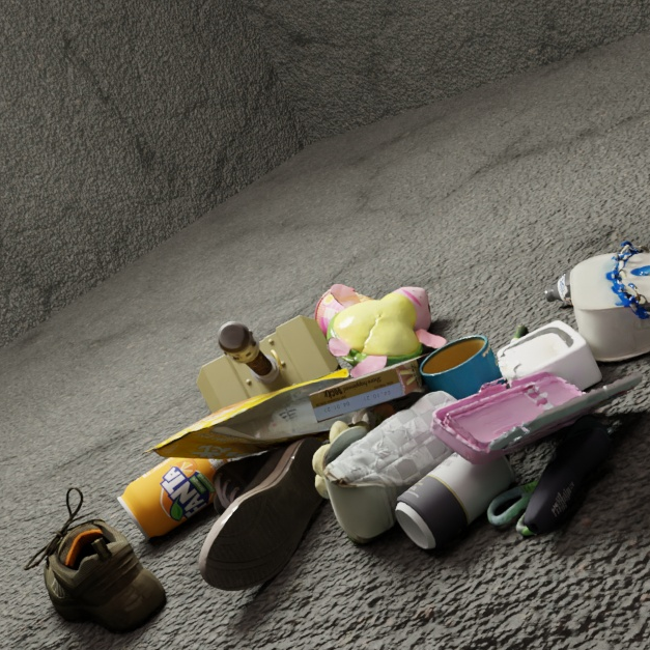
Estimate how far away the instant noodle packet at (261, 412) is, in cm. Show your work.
Opposite edges: (166, 439), (345, 380)
Real span across the line of sight ~ 23.0 cm
Apparent span = sqrt((345 - 166)**2 + (439 - 380)**2) = 188 px
Focal length ~ 950 px
Depth = focal length * real span / apparent span = 950 * 23.0 / 188 = 116.2 cm
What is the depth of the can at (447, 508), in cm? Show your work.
Opposite edges: (407, 536), (506, 458)
Real span across the line of sight ~ 12.6 cm
Apparent span = sqrt((506 - 407)**2 + (536 - 458)**2) = 126 px
Depth = focal length * real span / apparent span = 950 * 12.6 / 126 = 95.0 cm
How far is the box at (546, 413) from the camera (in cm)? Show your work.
Opposite edges: (465, 459), (637, 374)
Real span across the line of sight ~ 19.3 cm
Apparent span = sqrt((637 - 465)**2 + (459 - 374)**2) = 192 px
Depth = focal length * real span / apparent span = 950 * 19.3 / 192 = 95.5 cm
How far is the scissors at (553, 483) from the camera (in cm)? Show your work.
Opposite edges: (499, 527), (613, 421)
Real span across the line of sight ~ 15.4 cm
Apparent span = sqrt((613 - 499)**2 + (527 - 421)**2) = 156 px
Depth = focal length * real span / apparent span = 950 * 15.4 / 156 = 93.8 cm
